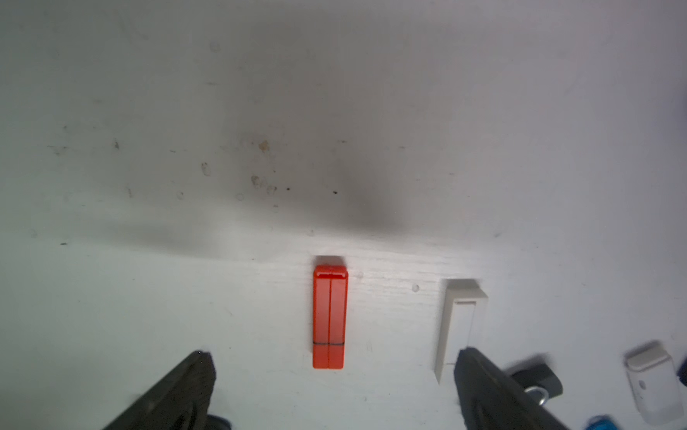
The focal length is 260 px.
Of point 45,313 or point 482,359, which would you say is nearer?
point 482,359

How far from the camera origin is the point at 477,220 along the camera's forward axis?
122 mm

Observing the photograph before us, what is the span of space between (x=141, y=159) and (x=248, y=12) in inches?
2.80

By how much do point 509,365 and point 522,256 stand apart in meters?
0.07

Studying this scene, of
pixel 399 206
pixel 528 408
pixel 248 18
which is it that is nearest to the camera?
pixel 528 408

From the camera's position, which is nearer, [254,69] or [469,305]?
[254,69]

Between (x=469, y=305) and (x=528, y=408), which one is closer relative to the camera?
(x=528, y=408)

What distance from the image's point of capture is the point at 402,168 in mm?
113

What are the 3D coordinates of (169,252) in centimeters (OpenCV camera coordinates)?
(-8.3, 1.7, 12.2)

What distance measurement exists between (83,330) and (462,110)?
21.2 centimetres

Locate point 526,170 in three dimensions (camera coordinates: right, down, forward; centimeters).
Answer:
(8.0, -1.8, 11.5)

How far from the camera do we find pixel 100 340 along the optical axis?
0.14 metres

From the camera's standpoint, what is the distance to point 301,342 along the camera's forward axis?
142mm

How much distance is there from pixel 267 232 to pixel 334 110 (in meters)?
0.06

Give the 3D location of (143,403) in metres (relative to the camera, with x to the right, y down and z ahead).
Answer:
(-0.053, 0.046, 0.067)

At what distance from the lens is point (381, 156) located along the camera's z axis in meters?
0.11

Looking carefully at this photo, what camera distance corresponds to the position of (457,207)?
0.393ft

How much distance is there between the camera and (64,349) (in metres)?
0.14

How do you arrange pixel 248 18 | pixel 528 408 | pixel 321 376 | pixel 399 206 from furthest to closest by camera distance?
pixel 321 376, pixel 399 206, pixel 248 18, pixel 528 408

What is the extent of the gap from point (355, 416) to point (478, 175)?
0.15 m

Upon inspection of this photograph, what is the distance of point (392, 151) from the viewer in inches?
4.36

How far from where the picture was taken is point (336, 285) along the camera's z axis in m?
0.12

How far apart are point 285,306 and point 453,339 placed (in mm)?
90
